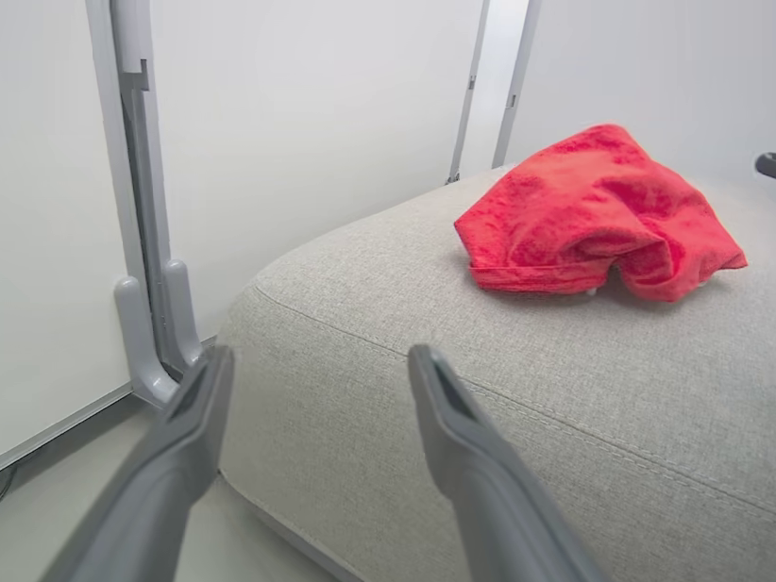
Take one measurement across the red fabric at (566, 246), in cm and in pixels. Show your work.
Real span ≈ 18.9 cm
Edges: (483, 288), (689, 185)
Span in the image = √((689 - 483)² + (288 - 185)²) = 230 px
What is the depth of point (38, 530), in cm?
56.4
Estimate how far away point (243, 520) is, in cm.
59.9
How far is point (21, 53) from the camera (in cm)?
43.8
